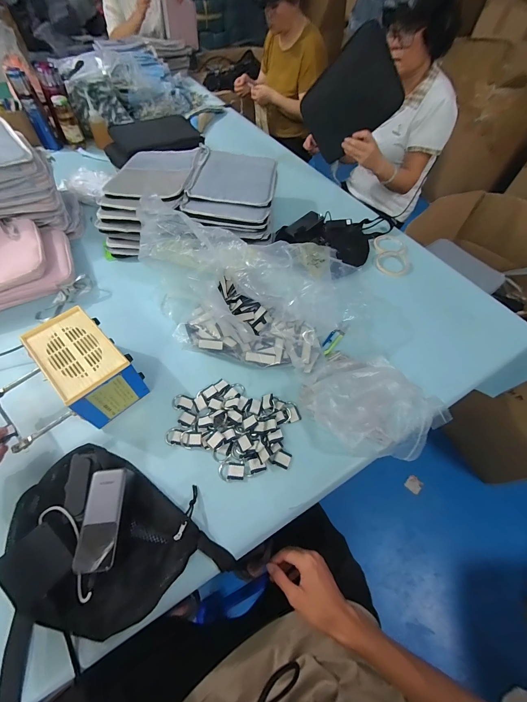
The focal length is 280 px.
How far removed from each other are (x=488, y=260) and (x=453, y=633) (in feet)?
5.32

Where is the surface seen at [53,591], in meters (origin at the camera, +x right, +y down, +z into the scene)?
(-0.280, 0.322, 0.374)

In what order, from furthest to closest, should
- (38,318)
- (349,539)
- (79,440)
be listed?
(349,539), (38,318), (79,440)

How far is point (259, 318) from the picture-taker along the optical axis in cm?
66.3

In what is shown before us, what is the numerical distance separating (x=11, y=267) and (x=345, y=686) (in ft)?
3.19

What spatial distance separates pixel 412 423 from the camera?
1.674ft

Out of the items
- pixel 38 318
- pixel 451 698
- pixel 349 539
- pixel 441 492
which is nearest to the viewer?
pixel 451 698

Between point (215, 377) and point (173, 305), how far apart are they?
0.739 feet

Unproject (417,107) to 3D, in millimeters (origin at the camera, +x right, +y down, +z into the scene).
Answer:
(544, -863, 990)

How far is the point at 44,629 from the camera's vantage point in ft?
1.22

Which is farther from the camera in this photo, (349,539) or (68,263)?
(349,539)

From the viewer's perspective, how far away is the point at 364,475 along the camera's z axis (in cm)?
116.0

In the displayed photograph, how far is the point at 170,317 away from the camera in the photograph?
0.67 m

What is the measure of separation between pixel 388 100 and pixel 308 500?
1.07m

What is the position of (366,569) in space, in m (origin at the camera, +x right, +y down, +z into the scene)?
(0.379, 0.804, 1.029)

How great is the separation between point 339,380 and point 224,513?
0.29m

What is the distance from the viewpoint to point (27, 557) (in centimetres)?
37.2

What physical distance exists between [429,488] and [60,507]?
1282mm

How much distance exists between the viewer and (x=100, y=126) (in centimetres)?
109.8

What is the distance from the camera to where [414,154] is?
103.7cm

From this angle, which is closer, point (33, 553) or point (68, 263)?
point (33, 553)

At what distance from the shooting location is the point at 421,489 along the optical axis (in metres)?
1.15

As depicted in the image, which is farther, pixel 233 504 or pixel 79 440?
pixel 79 440
